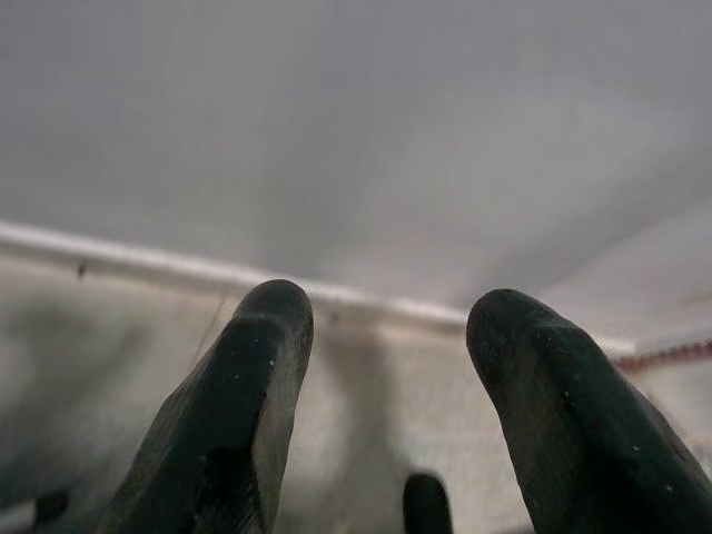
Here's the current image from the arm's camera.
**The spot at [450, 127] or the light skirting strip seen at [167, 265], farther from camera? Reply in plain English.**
Comparing how far the spot at [450, 127] and the light skirting strip seen at [167, 265] are from the camera, the farther is the light skirting strip seen at [167, 265].

